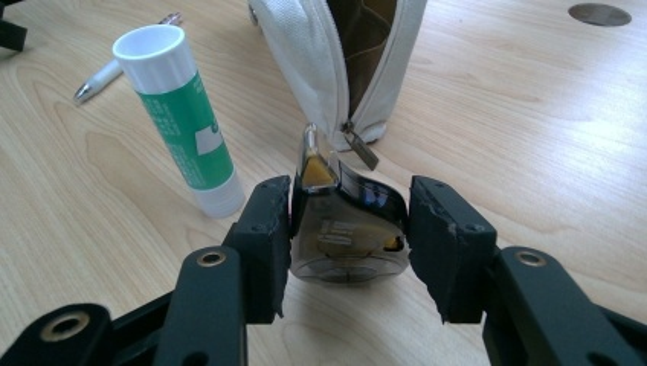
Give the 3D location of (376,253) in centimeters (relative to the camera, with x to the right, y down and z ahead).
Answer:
(1.7, 2.2, 10.5)

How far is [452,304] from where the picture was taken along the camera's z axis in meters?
0.08

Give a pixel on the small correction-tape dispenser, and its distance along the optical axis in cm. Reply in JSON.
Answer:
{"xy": [347, 235], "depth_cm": 9.6}

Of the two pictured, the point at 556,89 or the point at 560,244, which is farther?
the point at 556,89

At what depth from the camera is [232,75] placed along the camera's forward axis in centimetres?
27.4

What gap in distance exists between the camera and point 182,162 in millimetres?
149

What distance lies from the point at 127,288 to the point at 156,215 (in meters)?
0.04

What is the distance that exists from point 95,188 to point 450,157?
0.22 metres

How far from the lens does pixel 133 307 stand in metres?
0.15

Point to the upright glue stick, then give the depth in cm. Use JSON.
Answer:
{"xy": [183, 127], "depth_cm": 13.4}

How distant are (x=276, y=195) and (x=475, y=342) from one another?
108 mm

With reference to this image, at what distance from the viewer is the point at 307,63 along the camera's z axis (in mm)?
158

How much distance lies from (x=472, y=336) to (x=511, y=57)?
0.759 feet

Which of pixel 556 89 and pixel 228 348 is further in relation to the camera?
pixel 556 89

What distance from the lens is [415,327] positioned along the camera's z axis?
5.55 inches

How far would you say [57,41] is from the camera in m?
0.34

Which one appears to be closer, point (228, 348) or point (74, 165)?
point (228, 348)

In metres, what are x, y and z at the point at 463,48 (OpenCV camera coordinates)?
(0.120, -0.115, 0.281)

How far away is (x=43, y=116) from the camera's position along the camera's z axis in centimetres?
25.4
